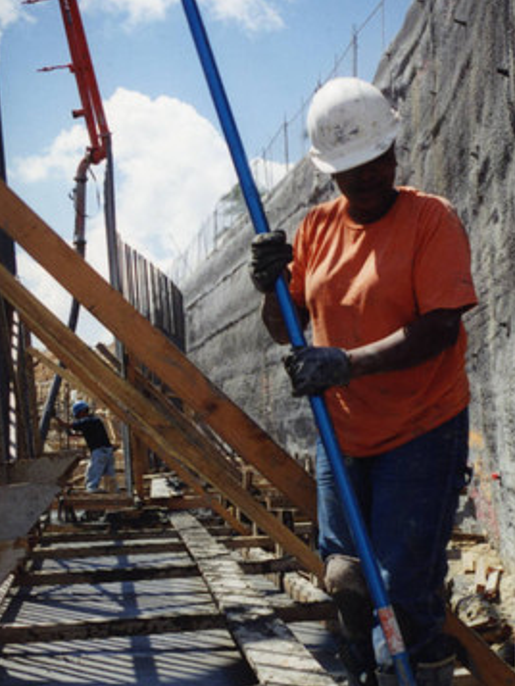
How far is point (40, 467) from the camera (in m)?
3.73
